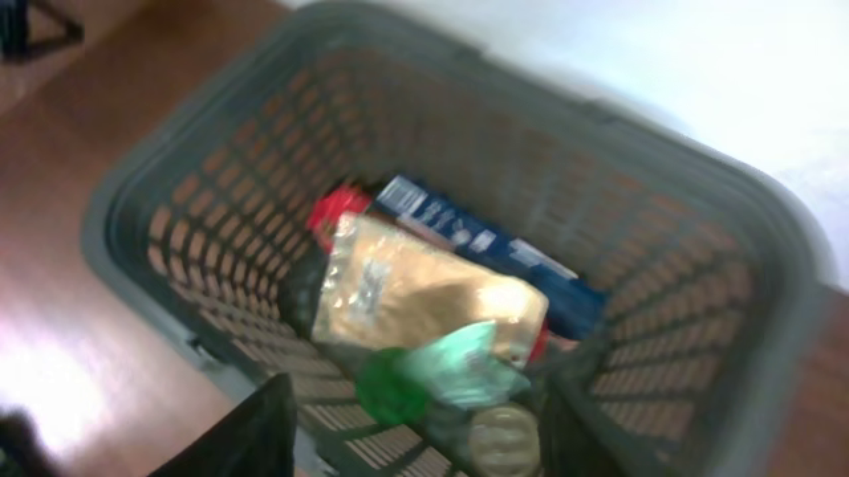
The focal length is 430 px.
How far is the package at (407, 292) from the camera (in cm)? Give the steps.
Actual span ≈ 23.7 cm
Endpoints: (325, 274), (541, 322)
Span in pixels = sqrt((541 - 325)^2 + (322 - 274)^2) = 221 px
Depth = focal length * actual span / span in pixels = 430 * 23.7 / 221 = 46.1 cm
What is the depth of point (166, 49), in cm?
78.5
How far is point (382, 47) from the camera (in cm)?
37.4
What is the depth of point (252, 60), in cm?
35.6
